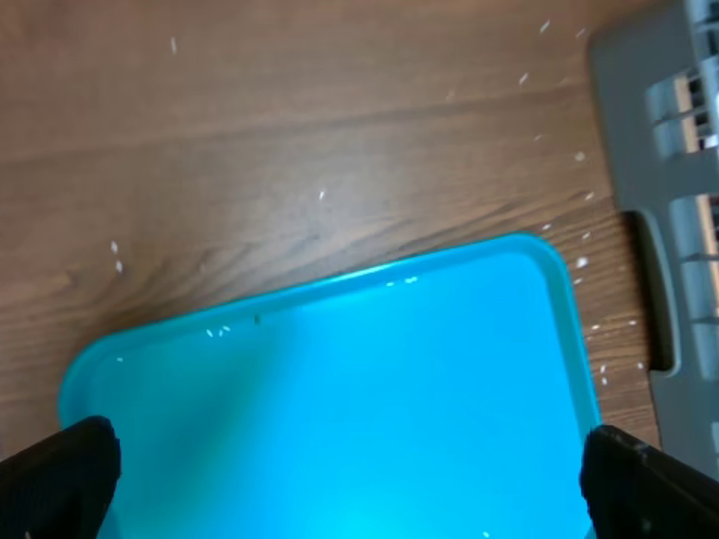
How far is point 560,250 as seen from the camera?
437mm

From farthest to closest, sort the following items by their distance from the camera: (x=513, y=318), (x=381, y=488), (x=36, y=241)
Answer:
(x=513, y=318), (x=381, y=488), (x=36, y=241)

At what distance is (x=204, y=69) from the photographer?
14.48 inches

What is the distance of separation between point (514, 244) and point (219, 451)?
0.951 ft

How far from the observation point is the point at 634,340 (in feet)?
1.49

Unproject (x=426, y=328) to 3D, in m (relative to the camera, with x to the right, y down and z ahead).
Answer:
(0.055, 0.049, 0.403)

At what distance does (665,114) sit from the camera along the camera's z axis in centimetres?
38.5

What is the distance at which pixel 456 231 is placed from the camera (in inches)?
16.26

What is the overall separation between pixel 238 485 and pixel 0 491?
1.088 feet

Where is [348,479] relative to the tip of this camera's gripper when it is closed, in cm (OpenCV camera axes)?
(-0.7, 13.3, 28.9)

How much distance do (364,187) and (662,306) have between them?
0.28 m

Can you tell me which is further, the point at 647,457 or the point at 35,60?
the point at 35,60

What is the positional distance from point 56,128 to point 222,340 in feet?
0.64

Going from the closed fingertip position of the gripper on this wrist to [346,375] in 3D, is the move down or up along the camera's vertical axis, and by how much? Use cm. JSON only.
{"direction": "down", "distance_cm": 5.0}

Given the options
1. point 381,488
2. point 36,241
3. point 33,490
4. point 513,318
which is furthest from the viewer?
point 513,318

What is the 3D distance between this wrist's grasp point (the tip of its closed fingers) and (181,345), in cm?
29.2

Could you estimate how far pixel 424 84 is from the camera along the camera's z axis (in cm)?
40.7

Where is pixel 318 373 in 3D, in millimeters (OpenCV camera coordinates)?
(-32, 81, 380)

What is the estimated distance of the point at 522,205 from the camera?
0.43 metres

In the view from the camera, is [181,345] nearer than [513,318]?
Yes

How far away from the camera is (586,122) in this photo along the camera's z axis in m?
0.44

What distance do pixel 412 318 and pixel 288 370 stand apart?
0.11 m

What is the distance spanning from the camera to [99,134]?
35.0 cm

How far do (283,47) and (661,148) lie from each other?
0.31 meters

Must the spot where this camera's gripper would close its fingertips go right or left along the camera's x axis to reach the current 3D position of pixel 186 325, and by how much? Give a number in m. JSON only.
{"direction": "left", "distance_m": 0.124}

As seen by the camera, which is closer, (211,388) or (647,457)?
(647,457)

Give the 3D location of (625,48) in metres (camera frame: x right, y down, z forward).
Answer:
(0.220, -0.183, 0.402)
